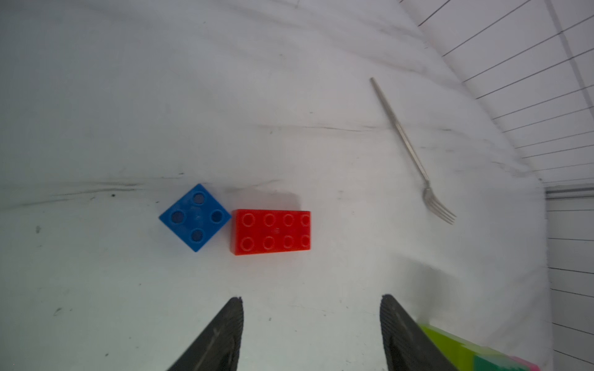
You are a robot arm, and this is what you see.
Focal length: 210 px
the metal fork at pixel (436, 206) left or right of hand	right
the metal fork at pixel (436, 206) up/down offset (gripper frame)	86 mm down
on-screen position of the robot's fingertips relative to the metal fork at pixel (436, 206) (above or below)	below
